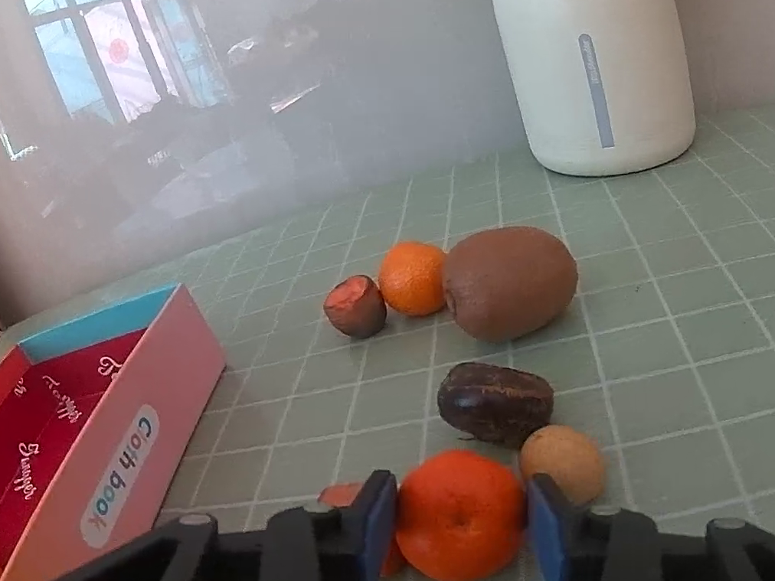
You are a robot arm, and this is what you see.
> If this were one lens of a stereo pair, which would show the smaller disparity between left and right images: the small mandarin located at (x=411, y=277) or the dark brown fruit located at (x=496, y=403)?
the small mandarin
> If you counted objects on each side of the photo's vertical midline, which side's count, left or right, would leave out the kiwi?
left
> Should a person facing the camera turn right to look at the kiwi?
no
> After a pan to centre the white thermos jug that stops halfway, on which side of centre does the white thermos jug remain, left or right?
right
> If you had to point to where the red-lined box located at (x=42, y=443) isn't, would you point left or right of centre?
right
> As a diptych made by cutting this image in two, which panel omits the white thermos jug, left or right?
left
